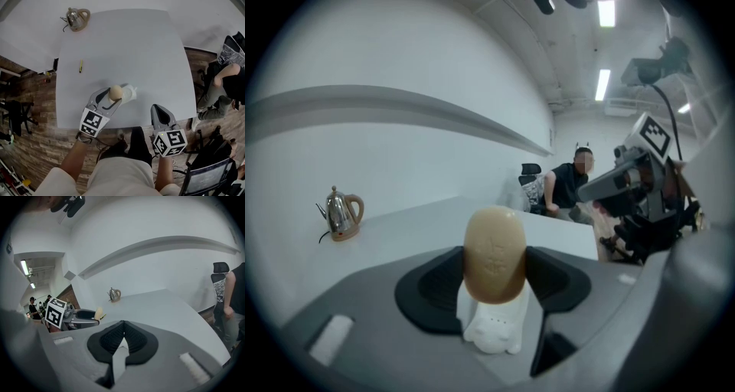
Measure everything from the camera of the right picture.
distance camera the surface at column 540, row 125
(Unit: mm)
Roughly 2222 mm.

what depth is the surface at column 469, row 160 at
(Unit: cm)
Roughly 105.0 cm.

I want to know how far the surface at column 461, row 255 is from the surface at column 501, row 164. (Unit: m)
Somewhere around 1.458 m.

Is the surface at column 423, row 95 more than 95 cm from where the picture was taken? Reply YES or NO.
NO

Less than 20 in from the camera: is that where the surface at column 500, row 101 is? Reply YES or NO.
NO

